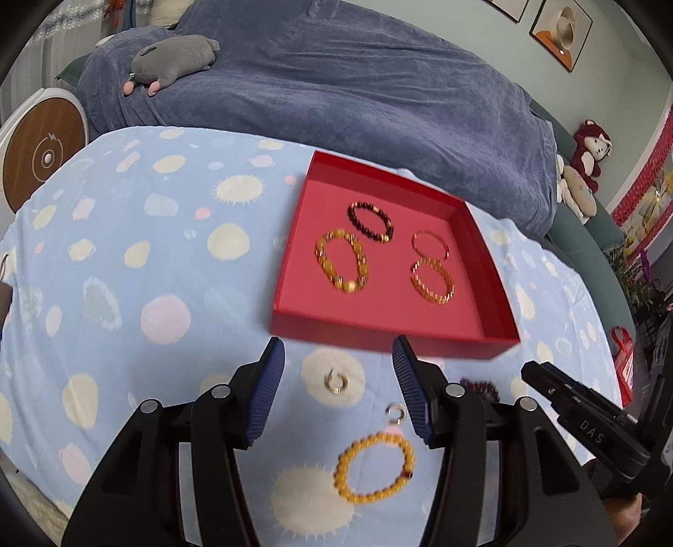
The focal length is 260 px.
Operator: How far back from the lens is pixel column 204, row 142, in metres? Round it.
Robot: About 0.36 m.
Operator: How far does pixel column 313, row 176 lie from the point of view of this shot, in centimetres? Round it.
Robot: About 34 cm.
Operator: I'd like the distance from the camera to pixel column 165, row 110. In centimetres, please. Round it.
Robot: About 62 cm.
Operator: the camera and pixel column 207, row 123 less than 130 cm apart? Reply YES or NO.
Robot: YES.
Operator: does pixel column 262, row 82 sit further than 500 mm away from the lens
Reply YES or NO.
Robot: YES.
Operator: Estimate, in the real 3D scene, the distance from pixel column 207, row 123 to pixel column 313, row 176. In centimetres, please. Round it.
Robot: About 64 cm.
